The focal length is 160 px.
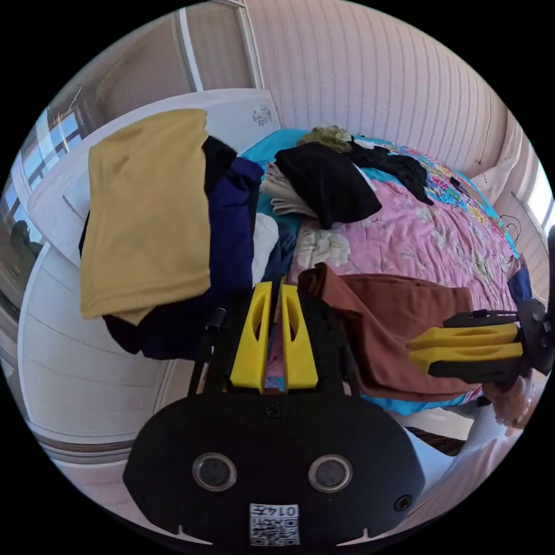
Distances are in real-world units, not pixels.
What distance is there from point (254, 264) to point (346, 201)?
304 mm

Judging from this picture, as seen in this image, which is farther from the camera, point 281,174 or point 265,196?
point 265,196

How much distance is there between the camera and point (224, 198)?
0.189m

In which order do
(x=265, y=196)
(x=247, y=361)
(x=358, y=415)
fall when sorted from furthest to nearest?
(x=265, y=196)
(x=247, y=361)
(x=358, y=415)

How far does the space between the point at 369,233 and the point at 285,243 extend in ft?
0.959

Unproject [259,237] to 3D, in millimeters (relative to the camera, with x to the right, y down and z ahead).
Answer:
(-37, -89, 311)

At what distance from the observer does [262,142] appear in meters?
0.990

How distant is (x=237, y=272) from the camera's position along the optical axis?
0.196 meters

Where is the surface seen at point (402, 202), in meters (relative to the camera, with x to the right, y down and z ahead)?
(0.529, -0.346, 0.526)

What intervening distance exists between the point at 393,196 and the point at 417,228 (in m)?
0.196

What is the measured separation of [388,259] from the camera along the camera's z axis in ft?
1.331

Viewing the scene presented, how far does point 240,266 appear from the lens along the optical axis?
0.653 feet

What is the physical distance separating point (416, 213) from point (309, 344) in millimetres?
773

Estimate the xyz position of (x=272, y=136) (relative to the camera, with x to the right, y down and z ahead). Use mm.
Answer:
(-57, -1271, 1075)

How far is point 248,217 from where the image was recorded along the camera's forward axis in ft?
0.740

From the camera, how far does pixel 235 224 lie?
0.198 meters

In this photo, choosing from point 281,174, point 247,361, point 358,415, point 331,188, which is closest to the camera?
point 358,415

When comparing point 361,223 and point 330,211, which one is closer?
point 330,211

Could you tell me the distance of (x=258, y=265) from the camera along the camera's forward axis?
0.984 feet

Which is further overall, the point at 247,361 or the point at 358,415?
the point at 247,361

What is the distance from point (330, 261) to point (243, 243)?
276mm

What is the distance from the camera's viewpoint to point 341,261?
1.346 feet

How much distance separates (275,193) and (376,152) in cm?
95.0
